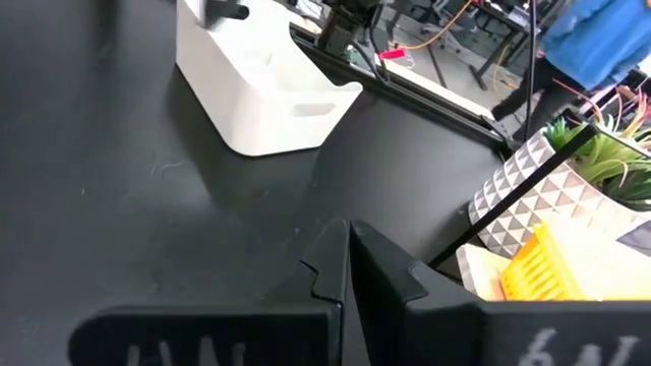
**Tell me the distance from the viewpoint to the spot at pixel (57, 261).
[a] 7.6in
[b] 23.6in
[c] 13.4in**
[a] 7.6in

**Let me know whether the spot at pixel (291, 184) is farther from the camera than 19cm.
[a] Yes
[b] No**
[a] Yes

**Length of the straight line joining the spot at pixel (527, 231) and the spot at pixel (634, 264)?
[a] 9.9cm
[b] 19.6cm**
[a] 9.9cm

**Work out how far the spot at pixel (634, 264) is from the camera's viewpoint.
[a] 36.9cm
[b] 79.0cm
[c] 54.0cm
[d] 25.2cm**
[d] 25.2cm

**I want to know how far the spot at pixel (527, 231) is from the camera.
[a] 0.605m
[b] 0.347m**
[b] 0.347m

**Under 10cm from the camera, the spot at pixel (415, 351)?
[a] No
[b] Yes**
[b] Yes

